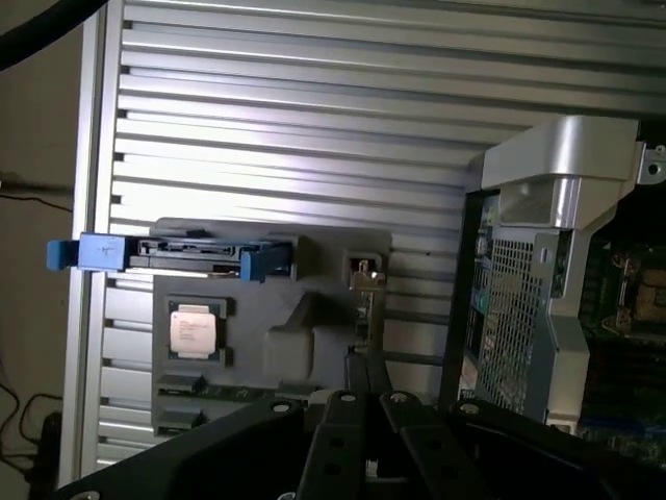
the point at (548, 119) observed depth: 14.2 in.
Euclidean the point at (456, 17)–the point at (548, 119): 4.8 in.
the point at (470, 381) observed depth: 13.3 in.
